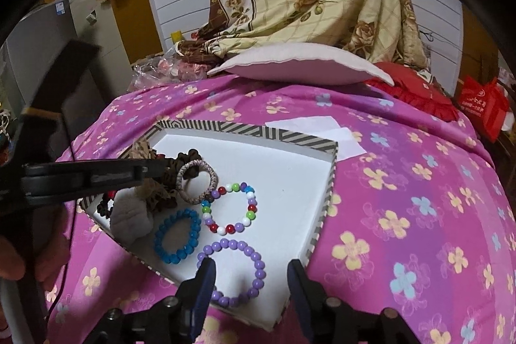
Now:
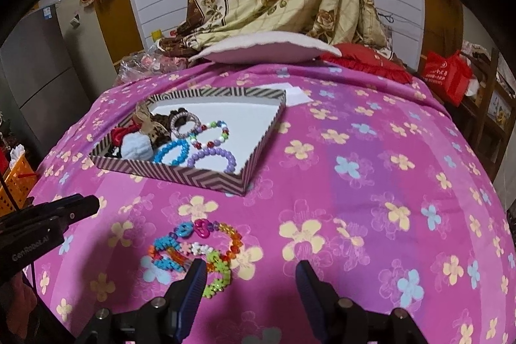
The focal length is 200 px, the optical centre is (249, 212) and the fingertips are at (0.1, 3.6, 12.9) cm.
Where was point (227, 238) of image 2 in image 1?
out of view
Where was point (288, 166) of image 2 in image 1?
[335, 283]
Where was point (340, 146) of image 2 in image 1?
[400, 243]
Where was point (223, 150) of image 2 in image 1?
[249, 247]
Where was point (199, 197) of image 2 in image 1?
[214, 321]
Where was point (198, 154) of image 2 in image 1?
[213, 246]
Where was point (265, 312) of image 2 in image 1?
out of view
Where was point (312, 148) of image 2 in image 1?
[368, 249]
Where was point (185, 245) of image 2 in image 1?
out of view
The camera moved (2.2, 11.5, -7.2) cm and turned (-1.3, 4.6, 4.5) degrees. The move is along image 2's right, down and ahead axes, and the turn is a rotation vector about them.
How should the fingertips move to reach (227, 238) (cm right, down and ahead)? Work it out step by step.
Match in image 1: out of view, so can't triangulate
Depth by eye ≈ 19.8 cm
Right of the camera = (x - centre x) · depth / focal length = (227 - 249) · 19.8 / 200 = -2.2 cm
Down from the camera = (y - centre y) · depth / focal length = (238 - 212) · 19.8 / 200 = 2.6 cm
Offset = (right, down, depth) - fingertips = (-2.2, 2.6, 19.8) - (0.1, 3.6, 12.9) = (-2.3, -1.0, 6.9) cm
Between the fingers? no
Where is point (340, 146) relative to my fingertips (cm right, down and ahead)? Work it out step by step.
Match in image 1: (400, 243)
Lens distortion: too large to triangulate
Depth by eye ≈ 25.9 cm
Right of the camera ≈ 13.4 cm
Down from the camera ≈ -9.6 cm
Offset = (right, down, depth) - fingertips = (13.4, -9.6, 25.9) - (0.1, 3.6, 12.9) = (13.3, -13.2, 13.0) cm
Between the fingers? no
